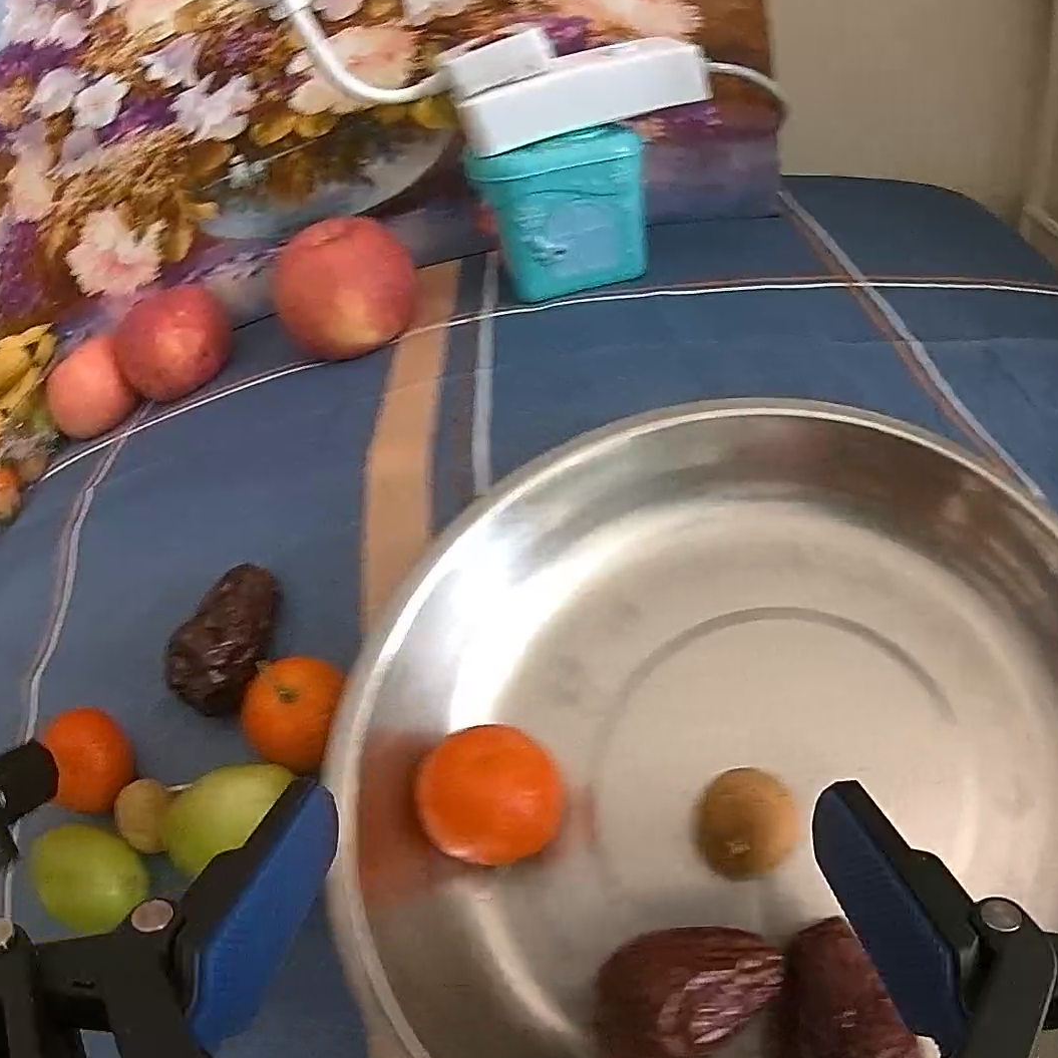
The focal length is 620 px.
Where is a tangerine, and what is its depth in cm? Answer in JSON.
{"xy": [486, 788], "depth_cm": 13.9}
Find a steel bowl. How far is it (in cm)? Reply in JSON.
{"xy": [810, 594], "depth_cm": 18.1}
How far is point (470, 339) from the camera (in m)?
0.267
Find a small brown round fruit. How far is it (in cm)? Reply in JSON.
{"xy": [749, 825], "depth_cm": 13.2}
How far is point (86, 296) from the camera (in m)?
0.288
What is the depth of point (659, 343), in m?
0.245
